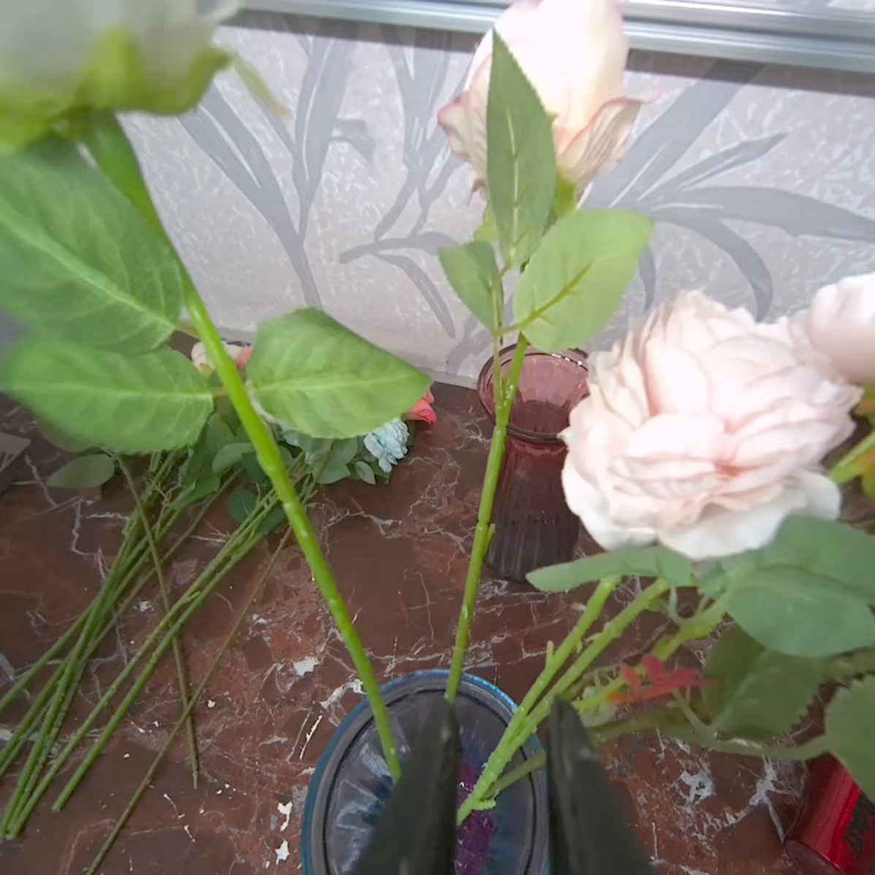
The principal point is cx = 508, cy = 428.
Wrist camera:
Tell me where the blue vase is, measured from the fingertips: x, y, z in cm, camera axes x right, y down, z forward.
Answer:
(0.4, 11.2, 12.0)
